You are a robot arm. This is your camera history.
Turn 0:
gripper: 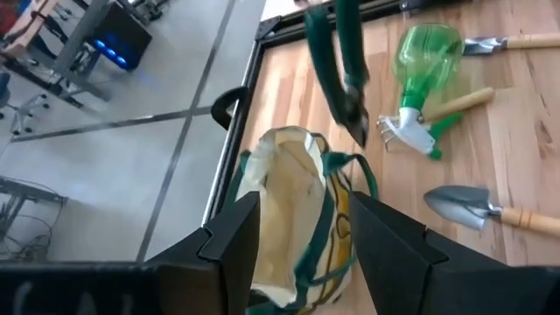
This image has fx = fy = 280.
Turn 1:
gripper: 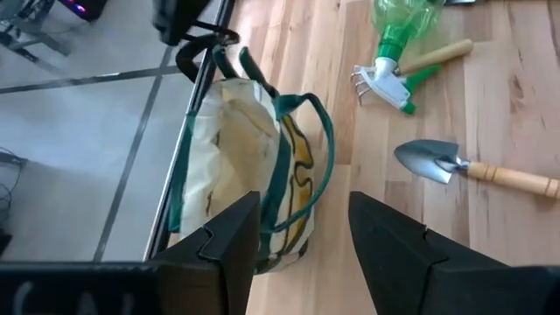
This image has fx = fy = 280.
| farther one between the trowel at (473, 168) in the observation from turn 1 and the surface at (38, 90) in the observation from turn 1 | The surface at (38, 90) in the observation from turn 1. |
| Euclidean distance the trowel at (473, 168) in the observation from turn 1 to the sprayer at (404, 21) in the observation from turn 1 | 0.20 m. |
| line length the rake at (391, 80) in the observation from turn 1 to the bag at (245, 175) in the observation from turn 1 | 0.22 m. |
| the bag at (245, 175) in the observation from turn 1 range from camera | 0.38 m. |
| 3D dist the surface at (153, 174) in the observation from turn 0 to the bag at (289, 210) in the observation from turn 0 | 2.05 m. |
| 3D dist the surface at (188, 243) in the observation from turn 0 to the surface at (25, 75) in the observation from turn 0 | 3.86 m. |
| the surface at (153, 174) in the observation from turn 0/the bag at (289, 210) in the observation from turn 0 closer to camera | The bag at (289, 210) in the observation from turn 0. |
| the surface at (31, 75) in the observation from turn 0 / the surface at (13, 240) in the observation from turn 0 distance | 1.66 m. |
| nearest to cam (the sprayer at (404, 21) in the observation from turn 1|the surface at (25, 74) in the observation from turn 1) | The sprayer at (404, 21) in the observation from turn 1. |
